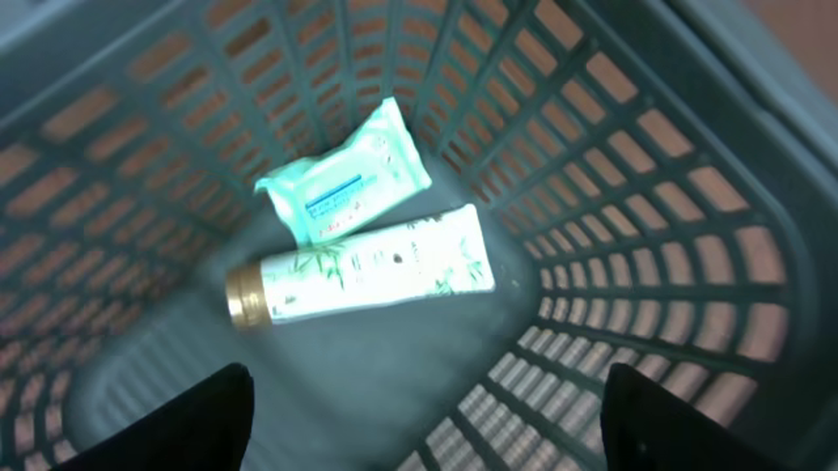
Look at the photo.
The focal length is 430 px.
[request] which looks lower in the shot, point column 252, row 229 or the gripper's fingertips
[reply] In the shot, the gripper's fingertips appear lower than point column 252, row 229.
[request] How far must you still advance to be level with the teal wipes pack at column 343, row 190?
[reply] About 26.0 centimetres, forward only.
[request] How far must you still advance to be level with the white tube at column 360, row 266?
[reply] About 23.2 centimetres, forward only.
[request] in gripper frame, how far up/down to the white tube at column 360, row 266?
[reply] The gripper's vertical error to the white tube at column 360, row 266, expressed in its own frame, is 10.3 centimetres down.
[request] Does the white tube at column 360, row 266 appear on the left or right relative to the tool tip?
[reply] I'm going with left.
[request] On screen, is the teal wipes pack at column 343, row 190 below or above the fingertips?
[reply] The teal wipes pack at column 343, row 190 appears above the fingertips in the 2D image.
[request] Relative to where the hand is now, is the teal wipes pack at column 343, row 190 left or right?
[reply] I'm going with left.
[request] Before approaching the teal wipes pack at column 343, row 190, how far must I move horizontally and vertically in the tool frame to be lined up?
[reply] You'd move 6.4 centimetres to the left and 4.7 centimetres down.
